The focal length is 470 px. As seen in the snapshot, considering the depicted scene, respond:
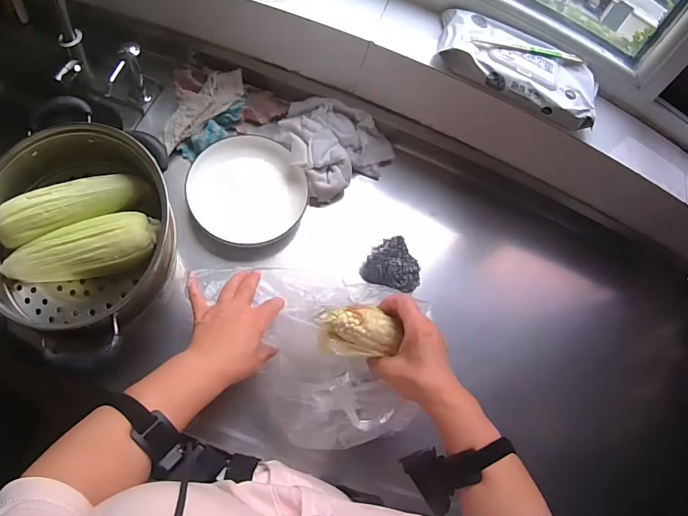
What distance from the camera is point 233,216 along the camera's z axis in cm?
63.1

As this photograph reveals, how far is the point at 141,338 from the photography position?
0.502 metres

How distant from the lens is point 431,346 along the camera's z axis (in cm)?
47.6

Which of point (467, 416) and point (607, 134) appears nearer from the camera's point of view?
point (467, 416)

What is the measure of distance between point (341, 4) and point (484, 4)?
0.220m

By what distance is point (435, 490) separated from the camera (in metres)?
0.442

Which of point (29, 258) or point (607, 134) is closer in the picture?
point (29, 258)

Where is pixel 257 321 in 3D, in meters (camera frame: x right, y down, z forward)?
(-0.096, 0.073, 0.514)

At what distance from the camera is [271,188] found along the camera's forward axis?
2.186 feet

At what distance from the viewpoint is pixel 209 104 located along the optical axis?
669 millimetres

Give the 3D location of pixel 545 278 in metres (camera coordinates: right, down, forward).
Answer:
(0.367, 0.044, 0.795)

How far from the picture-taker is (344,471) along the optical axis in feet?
2.108

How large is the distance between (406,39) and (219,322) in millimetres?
469

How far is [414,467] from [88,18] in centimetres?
86.9

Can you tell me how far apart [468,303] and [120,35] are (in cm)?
78.8

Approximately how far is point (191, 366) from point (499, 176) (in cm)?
59.6

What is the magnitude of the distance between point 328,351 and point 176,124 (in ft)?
1.381

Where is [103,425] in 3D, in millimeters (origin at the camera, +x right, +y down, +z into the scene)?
(-188, 141, 321)

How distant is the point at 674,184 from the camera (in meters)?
0.643

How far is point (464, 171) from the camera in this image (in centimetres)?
77.8
